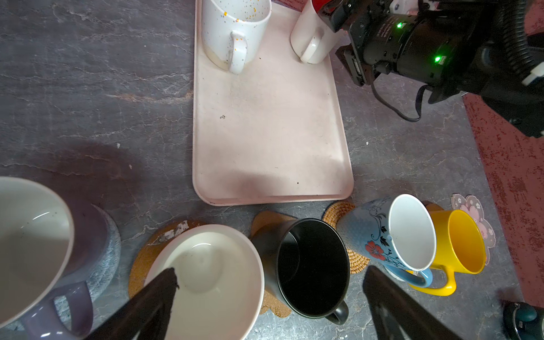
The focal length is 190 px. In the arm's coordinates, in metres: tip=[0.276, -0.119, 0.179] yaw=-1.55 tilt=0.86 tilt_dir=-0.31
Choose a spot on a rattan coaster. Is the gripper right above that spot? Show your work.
Rattan coaster: at (342, 207)
Spot straight below the gripper: (224, 257)
Offset right in the picture ≈ 0.201 m
Offset up in the picture ≈ 0.067 m
Picture right, in the arm's axes = (cos(yaw), sin(yaw)) = (cos(-1.55), sin(-1.55)) = (0.021, -1.000)
Picture up, in the arm's axes = (-sin(yaw), cos(yaw)) = (1.000, 0.021)
Move = offset right * picture right + offset up * picture up = 0.201 * (0.021, -1.000) + 0.067 * (1.000, 0.021) = (0.071, -0.200) m
Goal = tip + move = (0.276, -0.119) + (0.071, -0.200) = (0.347, -0.319) m
Distance to move = sqrt(0.071^2 + (-0.200)^2) = 0.212 m
Lined up (within 0.02 m)? 0.212 >= 0.02, so no
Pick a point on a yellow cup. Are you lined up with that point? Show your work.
Yellow cup: at (467, 253)
Spot straight below the gripper: (224, 257)
Offset right in the picture ≈ 0.354 m
Offset up in the picture ≈ -0.002 m
Picture right, in the arm's axes = (cos(yaw), sin(yaw)) = (cos(-1.55), sin(-1.55)) = (0.021, -1.000)
Picture up, in the arm's axes = (-sin(yaw), cos(yaw)) = (1.000, 0.021)
Move = offset right * picture right + offset up * picture up = 0.354 * (0.021, -1.000) + (-0.002) * (1.000, 0.021) = (0.005, -0.354) m
Goal = tip + move = (0.276, -0.119) + (0.005, -0.354) = (0.281, -0.473) m
Distance to move = sqrt(0.005^2 + (-0.354)^2) = 0.354 m
Lined up (within 0.02 m)? 0.354 >= 0.02, so no
